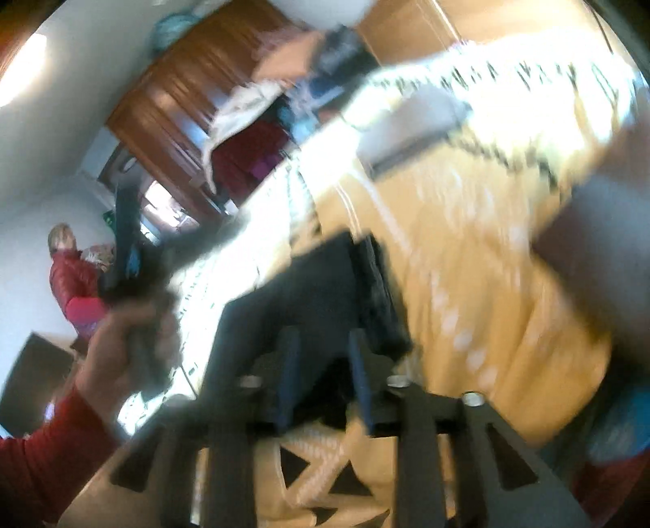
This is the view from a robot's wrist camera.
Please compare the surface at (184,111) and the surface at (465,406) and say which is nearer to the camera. The surface at (465,406).
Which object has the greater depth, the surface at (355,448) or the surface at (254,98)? The surface at (254,98).
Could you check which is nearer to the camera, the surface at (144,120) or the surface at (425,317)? The surface at (425,317).
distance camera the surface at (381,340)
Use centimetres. Around 20.4 cm.
